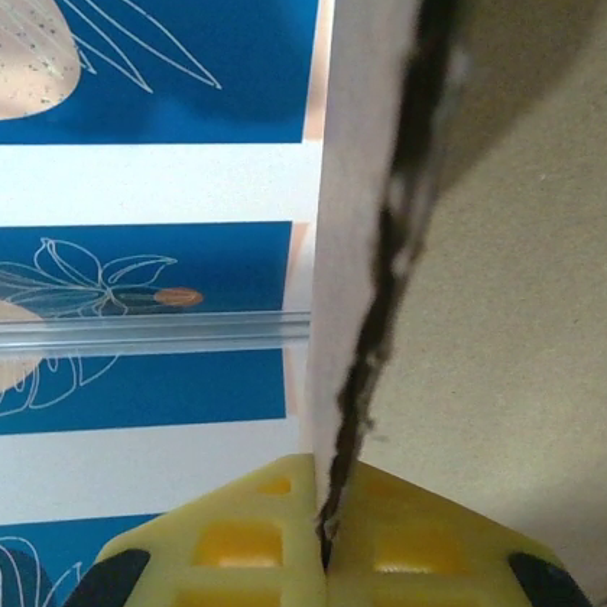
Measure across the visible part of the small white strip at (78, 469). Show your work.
Physical span ≈ 10.4 cm
Edge pixels: (76, 432), (82, 517)
Span in the image = sqrt((82 - 76)^2 + (517 - 432)^2) = 85 px
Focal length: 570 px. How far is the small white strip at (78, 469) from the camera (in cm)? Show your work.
Depth = focal length * physical span / span in the image = 570 * 10.4 / 85 = 69.7 cm
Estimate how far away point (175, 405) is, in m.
0.757
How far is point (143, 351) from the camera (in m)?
0.781
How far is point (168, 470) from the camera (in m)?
0.724
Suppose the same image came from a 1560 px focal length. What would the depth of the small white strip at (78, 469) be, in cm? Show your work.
Depth = focal length * physical span / span in the image = 1560 * 10.4 / 85 = 190.9 cm
